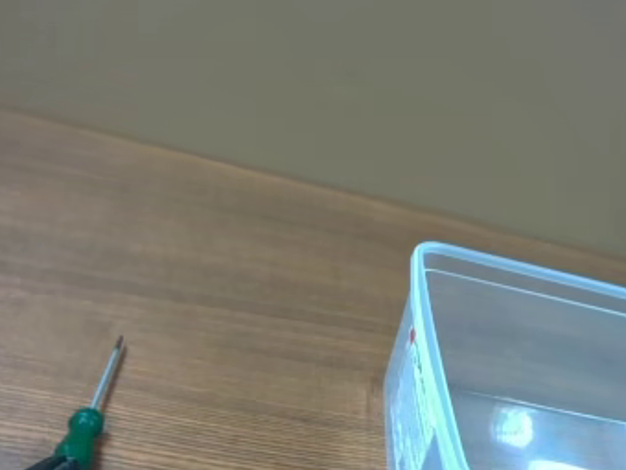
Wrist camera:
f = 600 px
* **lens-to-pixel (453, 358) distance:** 361 mm
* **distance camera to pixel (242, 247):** 478 mm
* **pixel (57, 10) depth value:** 563 mm
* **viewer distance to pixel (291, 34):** 559 mm
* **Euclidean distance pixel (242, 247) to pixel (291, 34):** 211 mm
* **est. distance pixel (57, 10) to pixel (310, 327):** 375 mm
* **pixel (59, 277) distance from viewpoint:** 395 mm
